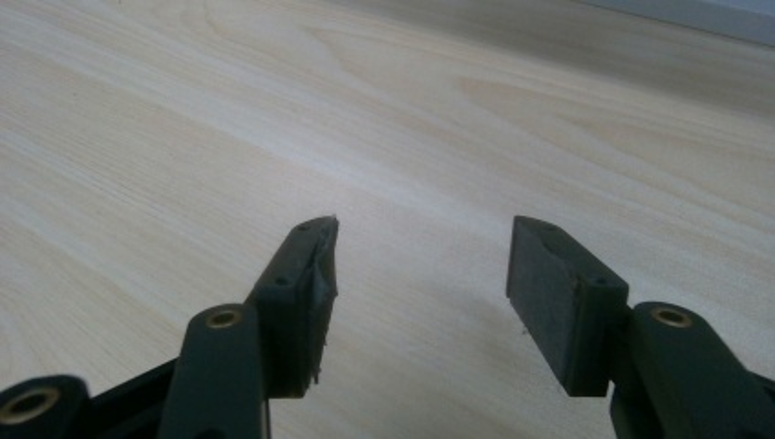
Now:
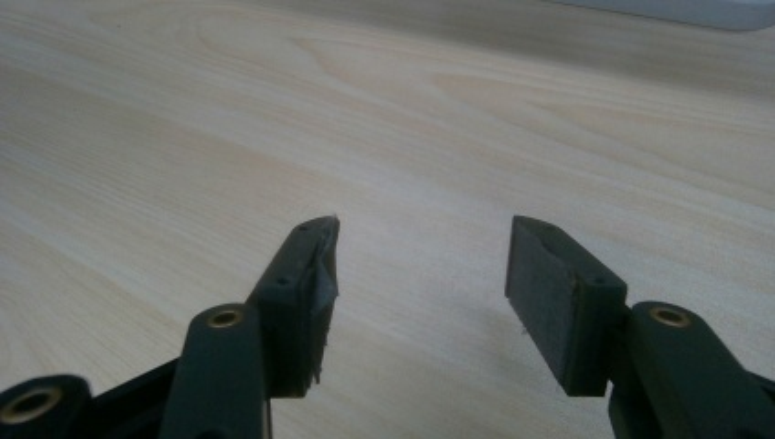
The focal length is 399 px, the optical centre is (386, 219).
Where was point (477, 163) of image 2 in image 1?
[504, 180]
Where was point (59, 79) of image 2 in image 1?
[56, 59]
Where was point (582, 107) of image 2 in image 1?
[616, 124]
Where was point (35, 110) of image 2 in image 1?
[32, 92]
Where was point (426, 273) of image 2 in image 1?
[447, 295]
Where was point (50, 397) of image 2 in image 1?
on the gripper
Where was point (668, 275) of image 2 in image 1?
[699, 312]
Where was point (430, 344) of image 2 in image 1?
[449, 371]
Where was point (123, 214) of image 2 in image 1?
[128, 213]
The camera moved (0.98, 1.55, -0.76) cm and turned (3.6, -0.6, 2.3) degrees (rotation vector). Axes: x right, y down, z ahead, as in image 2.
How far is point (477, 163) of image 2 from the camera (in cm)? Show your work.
Same point in image 1: (504, 180)
Lens distortion: small
With the camera's turn undone = (504, 180) rotated by (-3.6, 0.6, -2.3) degrees = (507, 200)
Parallax in y = 200 - 163 = 37 px
Pixels from centre = 200 - 219 = -19 px
Depth = (focal length * move down - pixels from centre * move ahead) / parallax = (399 * 1.55 - (-19) * (-0.76)) / 37 = (618.45 - 14.44) / 37 = 604.01 / 37 = 16.3 cm
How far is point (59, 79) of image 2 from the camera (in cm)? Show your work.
Same point in image 1: (56, 59)
Lens distortion: small
With the camera's turn undone = (56, 59) rotated by (-3.6, 0.6, -2.3) degrees = (65, 101)
Parallax in y = 101 - 79 = 22 px
Pixels from centre = 101 - 219 = -118 px
Depth = (focal length * move down - pixels from centre * move ahead) / parallax = (399 * 1.55 - (-118) * (-0.76)) / 22 = (618.45 - 89.68) / 22 = 528.77 / 22 = 24.0 cm
